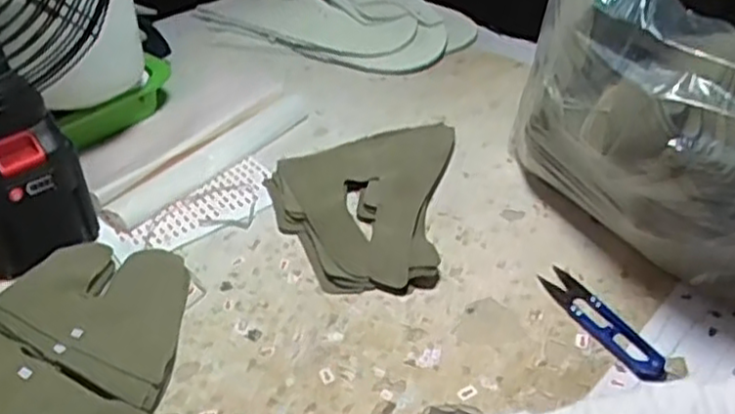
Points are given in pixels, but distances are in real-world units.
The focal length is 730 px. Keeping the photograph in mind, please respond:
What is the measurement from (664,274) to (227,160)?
363 mm

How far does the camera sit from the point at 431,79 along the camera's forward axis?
74.3 centimetres

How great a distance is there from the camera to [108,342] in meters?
0.462

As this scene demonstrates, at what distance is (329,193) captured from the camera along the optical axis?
1.862ft

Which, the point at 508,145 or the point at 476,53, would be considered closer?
the point at 508,145

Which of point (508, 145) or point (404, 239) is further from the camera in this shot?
point (508, 145)

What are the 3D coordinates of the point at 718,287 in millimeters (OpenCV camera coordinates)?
(215, 49, 447)

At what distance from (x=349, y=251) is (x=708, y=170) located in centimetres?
24.3

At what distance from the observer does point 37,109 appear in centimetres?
50.8

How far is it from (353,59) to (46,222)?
14.44 inches

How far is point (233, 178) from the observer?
61.5 cm

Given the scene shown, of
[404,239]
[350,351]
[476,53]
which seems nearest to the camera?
[350,351]

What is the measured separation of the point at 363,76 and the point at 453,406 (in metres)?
0.418

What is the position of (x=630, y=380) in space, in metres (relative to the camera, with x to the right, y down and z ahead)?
(0.154, 0.102, 0.428)

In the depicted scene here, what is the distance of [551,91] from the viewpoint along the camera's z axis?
486 mm

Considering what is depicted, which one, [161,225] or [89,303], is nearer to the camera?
[89,303]

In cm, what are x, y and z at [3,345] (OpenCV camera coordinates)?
(-23.1, 8.8, 46.3)

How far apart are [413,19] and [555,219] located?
35.3 cm

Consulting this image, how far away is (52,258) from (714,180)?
44.1 cm

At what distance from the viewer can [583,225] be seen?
20.94 inches

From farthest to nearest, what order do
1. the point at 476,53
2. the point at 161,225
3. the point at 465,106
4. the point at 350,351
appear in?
the point at 476,53
the point at 465,106
the point at 161,225
the point at 350,351

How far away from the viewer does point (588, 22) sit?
0.422 meters

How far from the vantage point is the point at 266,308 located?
0.498m
